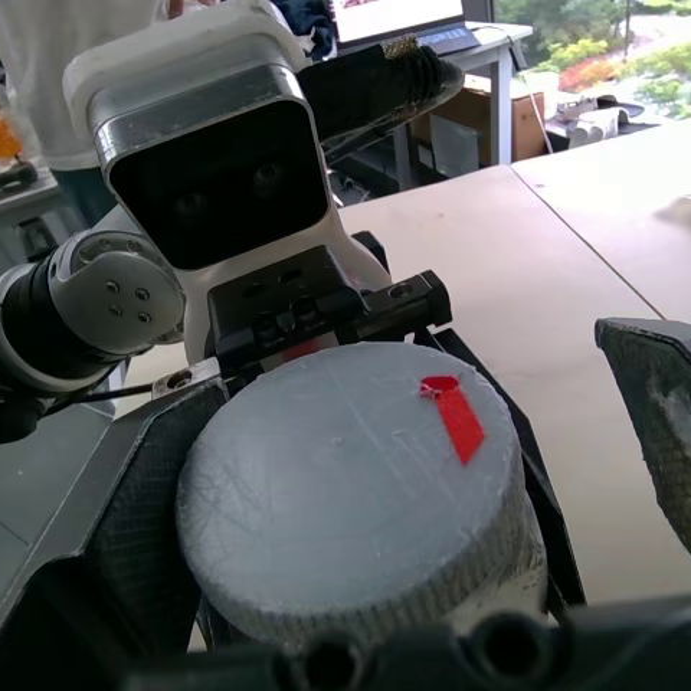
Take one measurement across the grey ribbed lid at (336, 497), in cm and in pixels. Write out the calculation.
Real size ≈ 4.6 cm
Edges: (177, 524), (523, 467)
Apparent size = √((523 - 177)² + (524 - 467)²) = 351 px
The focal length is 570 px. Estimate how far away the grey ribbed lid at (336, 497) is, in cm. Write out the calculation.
Distance = focal length · real size / apparent size = 570 · 4.6 / 351 = 7.5 cm
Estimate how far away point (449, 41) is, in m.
1.15
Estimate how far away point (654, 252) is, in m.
0.46
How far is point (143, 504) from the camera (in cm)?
7.1
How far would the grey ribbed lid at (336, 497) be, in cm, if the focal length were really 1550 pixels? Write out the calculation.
Distance = focal length · real size / apparent size = 1550 · 4.6 / 351 = 20.3 cm
